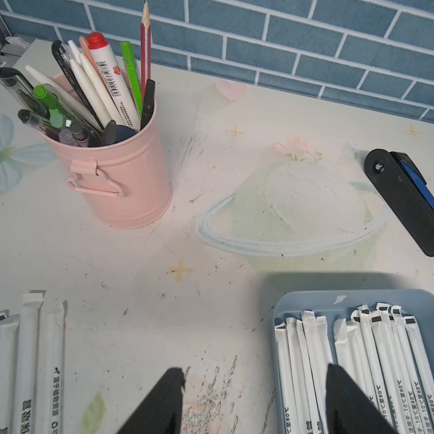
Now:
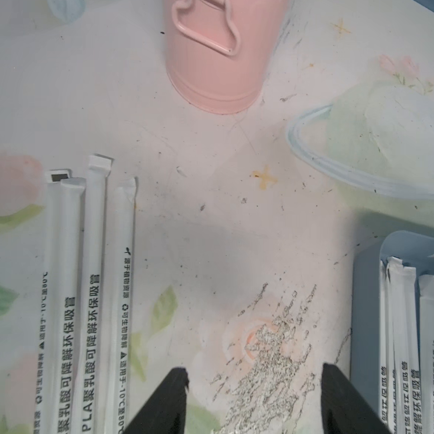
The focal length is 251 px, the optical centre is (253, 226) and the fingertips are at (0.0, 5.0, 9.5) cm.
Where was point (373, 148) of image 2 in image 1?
[276, 219]
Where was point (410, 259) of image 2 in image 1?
[321, 308]
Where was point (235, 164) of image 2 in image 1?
[153, 266]
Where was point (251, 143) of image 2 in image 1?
[166, 244]
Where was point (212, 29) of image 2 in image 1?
[101, 185]
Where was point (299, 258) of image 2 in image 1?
[218, 334]
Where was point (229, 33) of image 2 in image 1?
[111, 186]
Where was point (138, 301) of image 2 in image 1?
[68, 415]
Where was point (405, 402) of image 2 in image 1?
out of view
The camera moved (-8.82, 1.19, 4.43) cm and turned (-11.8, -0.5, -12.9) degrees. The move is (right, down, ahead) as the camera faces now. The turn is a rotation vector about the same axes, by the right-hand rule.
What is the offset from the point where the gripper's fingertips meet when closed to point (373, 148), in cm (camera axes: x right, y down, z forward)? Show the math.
Same point in image 1: (276, 219)
Lens distortion: small
With the camera's turn undone = (276, 219) rotated by (11.8, 0.5, 12.9) degrees = (286, 172)
Parallax in x = 286 - 373 = -87 px
Pixels from centre = 286 - 253 = 33 px
Depth = (focal length · move right - pixels from centre · move ahead) / parallax = (251 · (-8.82) - 33 · 4.43) / (-87) = (-2213.82 - 146.19) / (-87) = -2360.01 / (-87) = 27.1 cm
Right of the camera ≈ 13.1 cm
Down from the camera ≈ -7.9 cm
Offset = (right, down, depth) - fingertips = (13.1, -7.9, 27.1) - (0.0, 5.0, 9.5) = (13.1, -12.9, 17.6) cm
Between the fingers? no
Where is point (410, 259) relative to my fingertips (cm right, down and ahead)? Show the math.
Same point in image 1: (321, 308)
Lens distortion: small
With the camera's turn undone = (321, 308) rotated by (11.8, 0.5, 12.9) degrees = (306, 267)
Parallax in x = 306 - 410 = -104 px
Pixels from centre = 306 - 253 = 53 px
Depth = (focal length · move right - pixels from centre · move ahead) / parallax = (251 · (-8.82) - 53 · 4.43) / (-104) = (-2213.82 - 234.79) / (-104) = -2448.61 / (-104) = 23.5 cm
Right of the camera ≈ 14.8 cm
Down from the camera ≈ 2.9 cm
Offset = (right, down, depth) - fingertips = (14.8, 2.9, 23.5) - (0.0, 5.0, 9.5) = (14.8, -2.1, 14.0) cm
Between the fingers? no
